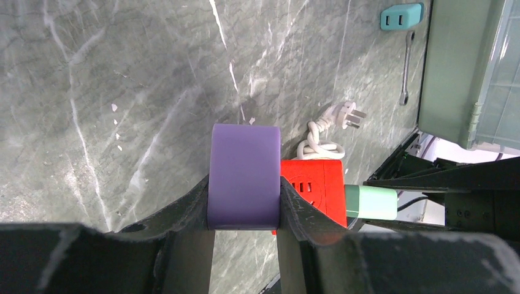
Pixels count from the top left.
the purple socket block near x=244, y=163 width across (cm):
3.2
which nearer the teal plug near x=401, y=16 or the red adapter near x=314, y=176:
red adapter
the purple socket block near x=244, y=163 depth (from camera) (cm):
12.1
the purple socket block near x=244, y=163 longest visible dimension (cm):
4.7
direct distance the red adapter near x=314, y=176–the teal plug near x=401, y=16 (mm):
285
